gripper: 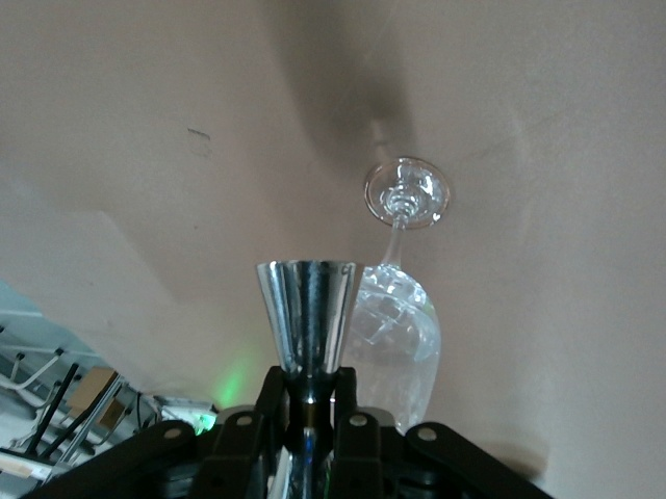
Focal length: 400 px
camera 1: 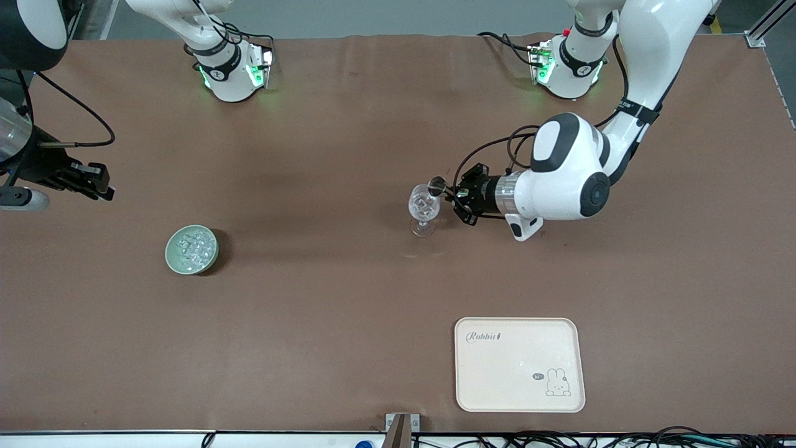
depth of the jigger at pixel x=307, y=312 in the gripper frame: 13.3 cm
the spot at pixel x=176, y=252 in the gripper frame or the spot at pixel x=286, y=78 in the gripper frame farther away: the spot at pixel x=176, y=252 in the gripper frame
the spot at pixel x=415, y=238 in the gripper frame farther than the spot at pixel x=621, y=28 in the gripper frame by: 14.3 cm
